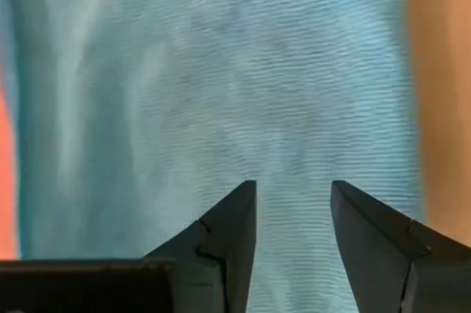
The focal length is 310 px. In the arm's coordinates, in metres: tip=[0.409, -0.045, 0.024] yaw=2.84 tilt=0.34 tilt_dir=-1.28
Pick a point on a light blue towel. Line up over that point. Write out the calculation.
Light blue towel: pixel (215, 74)
Going straight down, the gripper lands at: (306, 180)
Offset right in the picture: about -0.042 m
Offset up in the picture: about 0.048 m
Picture right, in the arm's axes = (cos(yaw), sin(yaw)) = (cos(2.84), sin(2.84)) = (-0.955, 0.297)
Picture up, in the arm's axes = (-sin(yaw), cos(yaw)) = (-0.297, -0.955)
Move = offset right * picture right + offset up * picture up = -0.042 * (-0.955, 0.297) + 0.048 * (-0.297, -0.955) = (0.026, -0.058) m
Target = tip + move = (0.409, -0.045) + (0.026, -0.058) = (0.435, -0.103) m
Length of the move = sqrt(0.026^2 + (-0.058)^2) = 0.064 m
Already lined up (within 0.02 m)? 0.064 >= 0.02, so no
